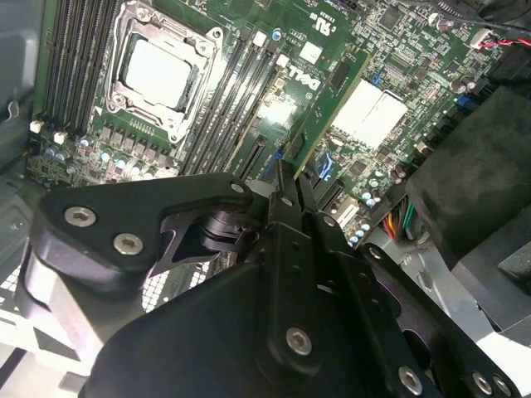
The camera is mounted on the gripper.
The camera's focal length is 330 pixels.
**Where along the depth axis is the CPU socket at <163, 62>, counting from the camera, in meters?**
Around 0.245m.

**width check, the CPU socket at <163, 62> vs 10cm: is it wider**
no

